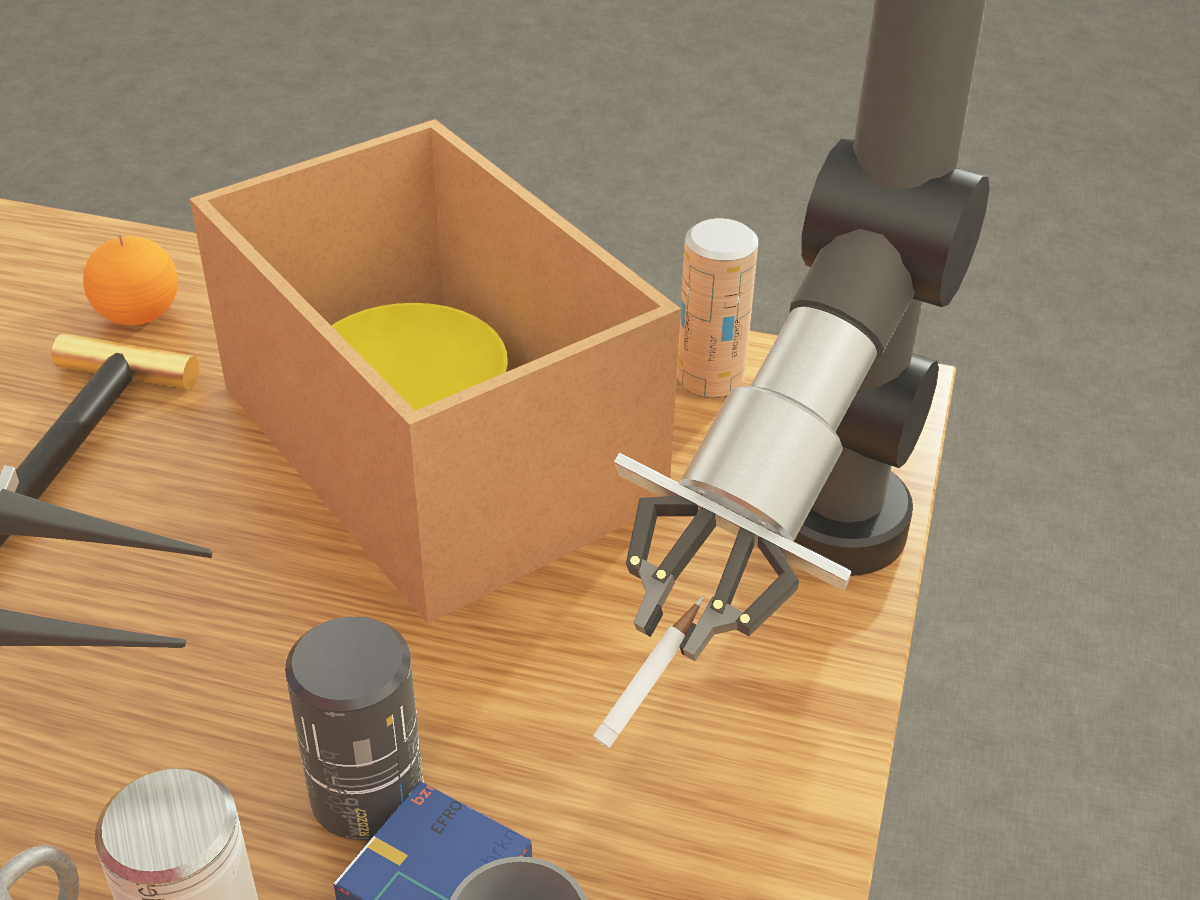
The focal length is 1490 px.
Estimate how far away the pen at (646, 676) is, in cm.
74.9
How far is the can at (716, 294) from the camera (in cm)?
115.7
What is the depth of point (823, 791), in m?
0.88
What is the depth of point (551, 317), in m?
1.08
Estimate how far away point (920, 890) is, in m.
1.90
